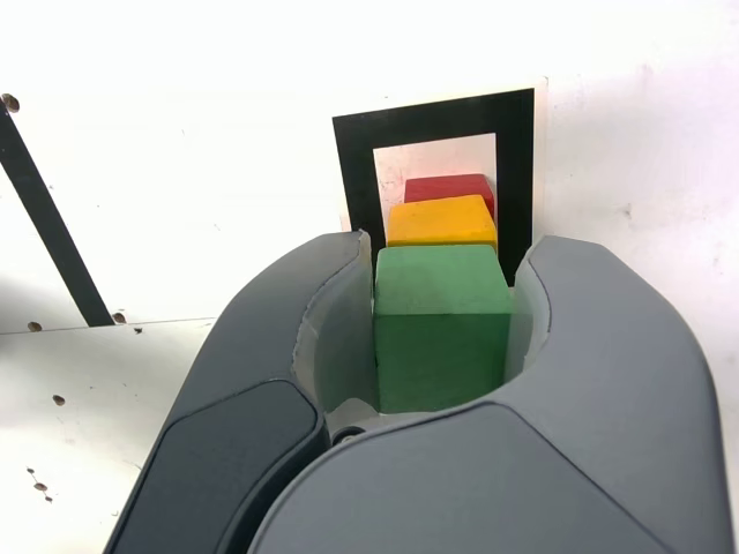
- range to the point at (425, 146): 22.7 cm
- 3D distance between the point at (381, 247) and the point at (703, 227): 17.0 cm
- the point at (110, 29) camera range: 21.5 cm
- distance from camera to the point at (381, 247): 25.6 cm
- estimated depth of the point at (703, 227): 23.4 cm
